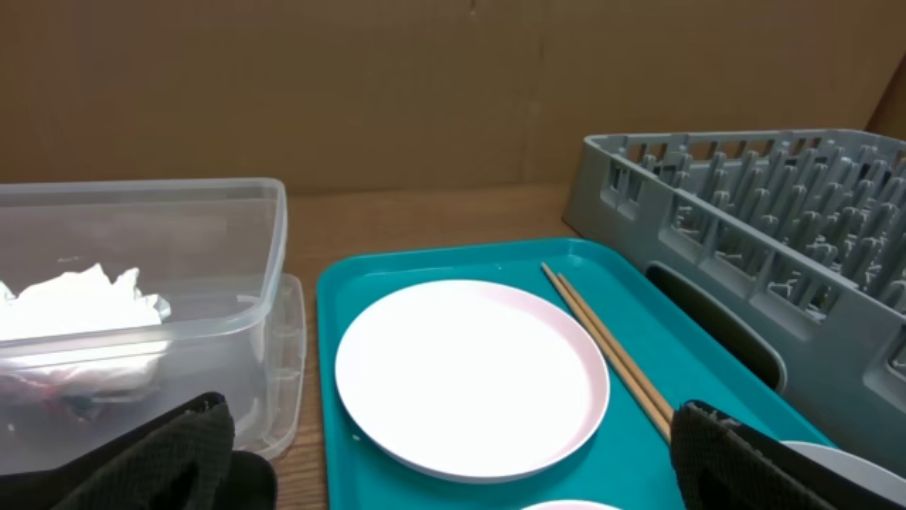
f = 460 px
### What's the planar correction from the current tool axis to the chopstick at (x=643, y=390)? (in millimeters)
Right: 137 millimetres and down: 160 millimetres.

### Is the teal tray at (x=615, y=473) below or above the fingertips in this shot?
Below.

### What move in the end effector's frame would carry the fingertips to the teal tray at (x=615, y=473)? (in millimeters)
Right: 96 millimetres, down: 164 millimetres and forward: 117 millimetres.

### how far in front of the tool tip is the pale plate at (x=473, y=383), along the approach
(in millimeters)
180 millimetres.

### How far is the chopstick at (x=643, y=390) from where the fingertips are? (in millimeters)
280 millimetres.

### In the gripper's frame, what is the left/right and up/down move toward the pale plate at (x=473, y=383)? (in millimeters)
Right: 14 millimetres and down: 150 millimetres.

